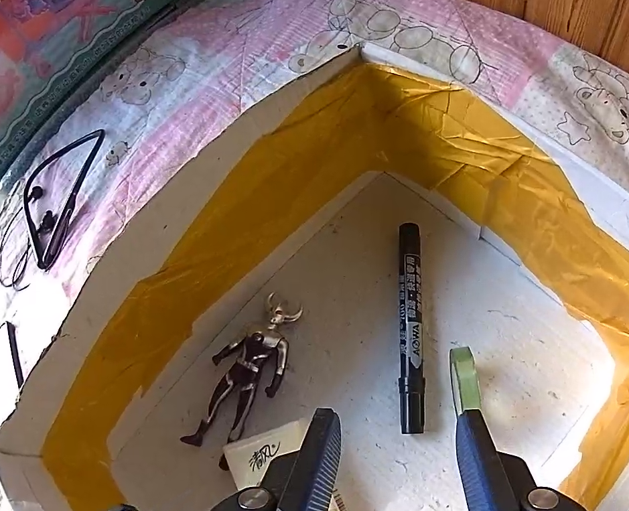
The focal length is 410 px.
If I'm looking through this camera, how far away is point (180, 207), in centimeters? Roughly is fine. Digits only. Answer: 20
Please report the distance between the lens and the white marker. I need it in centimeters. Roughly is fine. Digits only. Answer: not in view
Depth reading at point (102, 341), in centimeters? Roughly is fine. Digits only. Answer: 20
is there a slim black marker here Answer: yes
